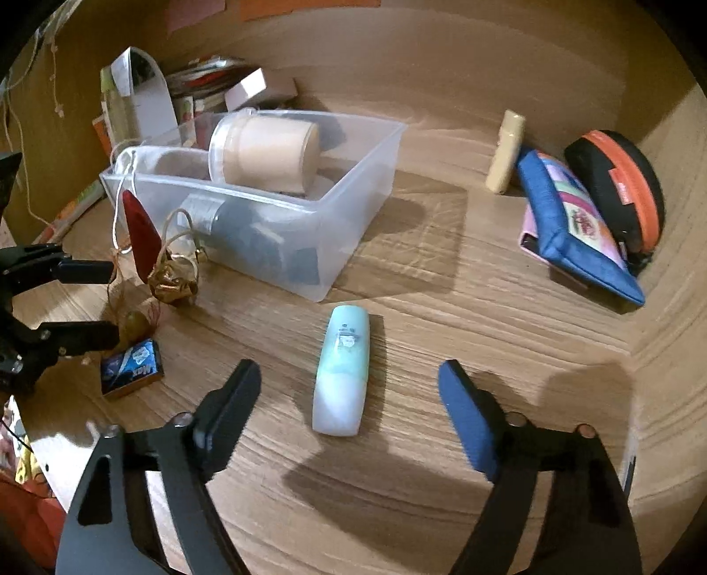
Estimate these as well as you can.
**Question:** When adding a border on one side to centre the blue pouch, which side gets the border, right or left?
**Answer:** Right.

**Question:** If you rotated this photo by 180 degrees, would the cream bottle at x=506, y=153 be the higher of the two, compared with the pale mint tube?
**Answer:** No.

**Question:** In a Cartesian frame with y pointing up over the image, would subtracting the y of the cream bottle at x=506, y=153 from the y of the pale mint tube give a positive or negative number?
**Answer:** Negative.

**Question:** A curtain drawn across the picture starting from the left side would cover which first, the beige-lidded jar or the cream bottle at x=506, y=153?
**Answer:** The beige-lidded jar.

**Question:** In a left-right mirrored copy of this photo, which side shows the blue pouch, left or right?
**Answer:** Left.

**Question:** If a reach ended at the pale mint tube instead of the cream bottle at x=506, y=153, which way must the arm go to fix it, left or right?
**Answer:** Right.

